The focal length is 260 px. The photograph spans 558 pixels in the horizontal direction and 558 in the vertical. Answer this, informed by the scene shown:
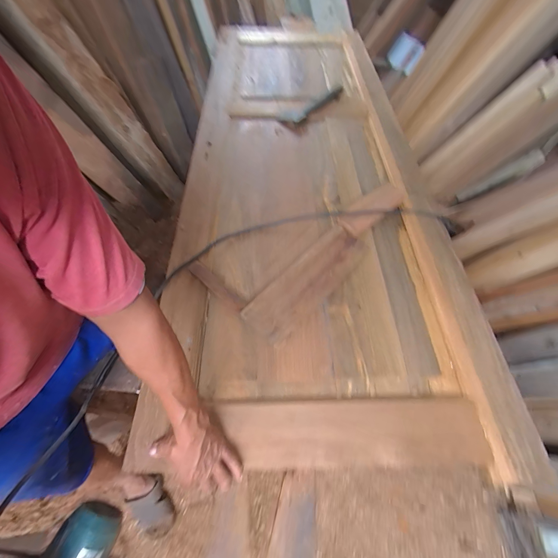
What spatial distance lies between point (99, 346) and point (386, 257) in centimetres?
70.8

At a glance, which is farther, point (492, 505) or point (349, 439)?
point (492, 505)

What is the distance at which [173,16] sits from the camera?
1.107 metres

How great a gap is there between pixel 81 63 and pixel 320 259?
0.913 m

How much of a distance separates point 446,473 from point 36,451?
1358 mm

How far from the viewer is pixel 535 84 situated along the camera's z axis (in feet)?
5.008

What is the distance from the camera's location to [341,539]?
999 millimetres

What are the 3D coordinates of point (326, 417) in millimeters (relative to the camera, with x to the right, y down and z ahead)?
(94, 276, 527)

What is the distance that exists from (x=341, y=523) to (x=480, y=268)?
1.370 meters

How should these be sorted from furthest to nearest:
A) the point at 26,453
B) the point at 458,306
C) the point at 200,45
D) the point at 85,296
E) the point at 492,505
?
the point at 200,45 → the point at 492,505 → the point at 458,306 → the point at 26,453 → the point at 85,296

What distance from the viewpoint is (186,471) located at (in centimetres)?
44.2

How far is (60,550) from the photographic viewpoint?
38.0 cm

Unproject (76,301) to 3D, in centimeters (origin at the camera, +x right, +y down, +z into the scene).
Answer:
(-21.6, 2.4, 28.1)

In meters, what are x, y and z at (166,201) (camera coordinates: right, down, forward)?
(-0.502, -0.345, 1.178)

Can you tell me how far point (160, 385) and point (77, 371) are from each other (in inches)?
9.90

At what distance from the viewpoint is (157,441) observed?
49.0 centimetres

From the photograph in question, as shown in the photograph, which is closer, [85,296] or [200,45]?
[85,296]

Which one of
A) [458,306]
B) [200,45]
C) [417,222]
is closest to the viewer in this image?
[458,306]

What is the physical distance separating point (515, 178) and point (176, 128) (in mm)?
2030

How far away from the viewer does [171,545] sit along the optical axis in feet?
3.132

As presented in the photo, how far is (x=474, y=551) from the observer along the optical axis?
3.207 ft

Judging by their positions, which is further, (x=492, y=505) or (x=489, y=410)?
(x=492, y=505)

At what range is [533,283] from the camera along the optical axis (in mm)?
1127
